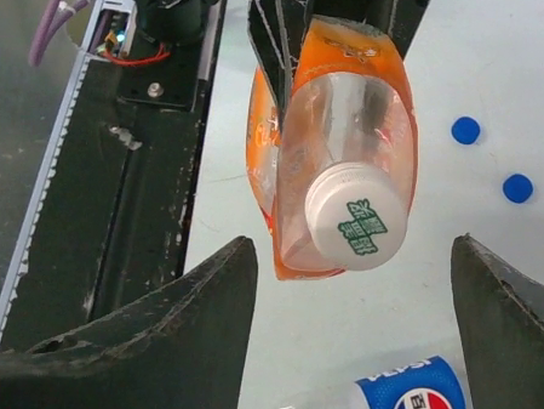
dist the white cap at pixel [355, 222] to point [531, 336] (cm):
8.2
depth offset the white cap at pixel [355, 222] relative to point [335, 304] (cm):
-31.1
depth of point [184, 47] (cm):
56.1
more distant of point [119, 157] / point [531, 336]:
point [119, 157]
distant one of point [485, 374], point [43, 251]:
point [43, 251]
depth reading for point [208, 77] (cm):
56.0
